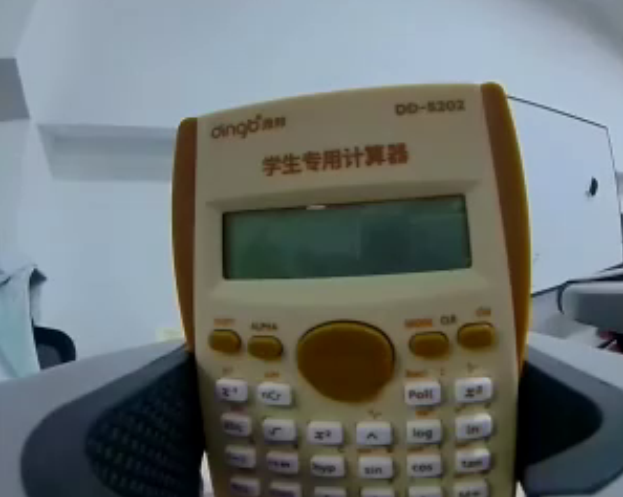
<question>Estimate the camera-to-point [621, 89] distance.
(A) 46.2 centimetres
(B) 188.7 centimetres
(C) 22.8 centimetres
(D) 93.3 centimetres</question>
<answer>(B) 188.7 centimetres</answer>
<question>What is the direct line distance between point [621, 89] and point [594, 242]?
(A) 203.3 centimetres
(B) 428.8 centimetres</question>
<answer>(A) 203.3 centimetres</answer>
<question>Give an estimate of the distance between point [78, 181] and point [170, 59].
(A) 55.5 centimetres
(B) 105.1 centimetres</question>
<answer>(A) 55.5 centimetres</answer>
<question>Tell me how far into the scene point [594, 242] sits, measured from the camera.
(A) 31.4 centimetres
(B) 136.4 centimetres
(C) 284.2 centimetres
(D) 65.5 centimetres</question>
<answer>(B) 136.4 centimetres</answer>
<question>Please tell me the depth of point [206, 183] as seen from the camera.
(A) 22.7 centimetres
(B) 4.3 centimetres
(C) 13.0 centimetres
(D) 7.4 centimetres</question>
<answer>(D) 7.4 centimetres</answer>
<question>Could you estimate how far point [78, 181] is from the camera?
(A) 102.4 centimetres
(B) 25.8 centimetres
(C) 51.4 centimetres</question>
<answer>(A) 102.4 centimetres</answer>
